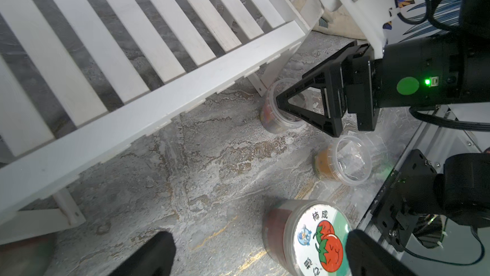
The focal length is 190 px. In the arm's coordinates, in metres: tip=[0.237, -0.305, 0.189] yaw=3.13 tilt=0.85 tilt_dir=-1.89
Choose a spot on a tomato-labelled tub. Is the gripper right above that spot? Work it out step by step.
Tomato-labelled tub: at (319, 246)
Spot straight below the gripper: (217, 218)
Error right in the picture ≈ 0.099 m
Error up in the picture ≈ -0.023 m
Picture right, in the arm's axes = (cos(yaw), sin(yaw)) = (cos(3.13), sin(3.13)) = (-1.000, 0.012)
Picture up, in the arm's axes = (-sin(yaw), cos(yaw)) = (-0.012, -1.000)
Move = error right × picture right + error up × picture up = 0.099 × (-1.000, 0.012) + (-0.023) × (-0.012, -1.000) = (-0.099, 0.024) m
Target = tip + move = (0.237, -0.305) + (-0.099, 0.024) = (0.138, -0.281) m
Distance to move = √((-0.099)² + 0.024²) = 0.102 m
Lined up (within 0.02 m)? 0.102 ≥ 0.02, so no
